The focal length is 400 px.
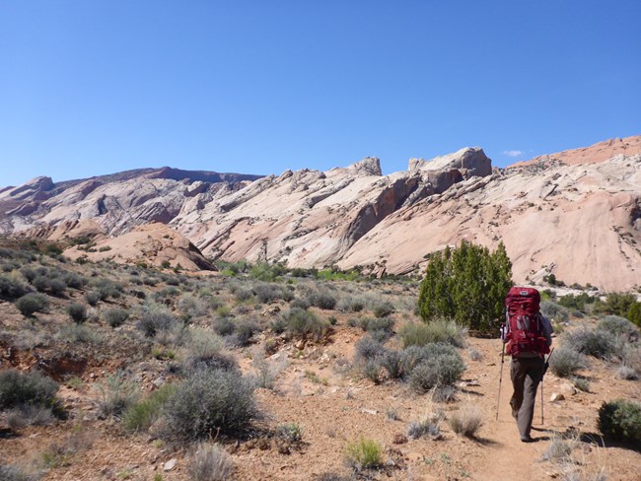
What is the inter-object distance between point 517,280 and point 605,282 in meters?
7.48

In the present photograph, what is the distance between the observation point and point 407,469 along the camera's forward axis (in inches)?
186

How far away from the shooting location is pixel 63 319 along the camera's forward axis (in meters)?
12.0

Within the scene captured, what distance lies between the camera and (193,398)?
212 inches

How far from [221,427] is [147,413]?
117 cm

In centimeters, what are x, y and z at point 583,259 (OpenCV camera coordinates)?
(2672, 195, 4109)

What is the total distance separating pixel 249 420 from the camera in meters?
5.77

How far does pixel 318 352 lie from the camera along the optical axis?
40.2ft

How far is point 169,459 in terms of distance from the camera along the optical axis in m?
4.81

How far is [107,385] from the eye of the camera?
24.9 ft

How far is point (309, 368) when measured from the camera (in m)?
11.0

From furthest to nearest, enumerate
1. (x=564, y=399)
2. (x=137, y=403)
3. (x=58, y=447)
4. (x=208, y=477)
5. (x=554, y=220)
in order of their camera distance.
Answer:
(x=554, y=220), (x=564, y=399), (x=137, y=403), (x=58, y=447), (x=208, y=477)

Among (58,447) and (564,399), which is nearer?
(58,447)

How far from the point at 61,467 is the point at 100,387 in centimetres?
194

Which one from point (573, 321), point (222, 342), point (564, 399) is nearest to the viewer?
point (564, 399)

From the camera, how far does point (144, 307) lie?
51.8 feet

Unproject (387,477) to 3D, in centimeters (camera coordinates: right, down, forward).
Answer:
(75, 267, 455)

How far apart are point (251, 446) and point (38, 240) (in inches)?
2070

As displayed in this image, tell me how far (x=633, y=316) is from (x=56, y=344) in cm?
2037

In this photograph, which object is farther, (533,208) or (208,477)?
(533,208)

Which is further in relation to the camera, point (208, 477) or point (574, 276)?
point (574, 276)

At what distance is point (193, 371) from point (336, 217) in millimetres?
63708

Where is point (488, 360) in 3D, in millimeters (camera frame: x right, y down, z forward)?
(4088, 2913, 9828)
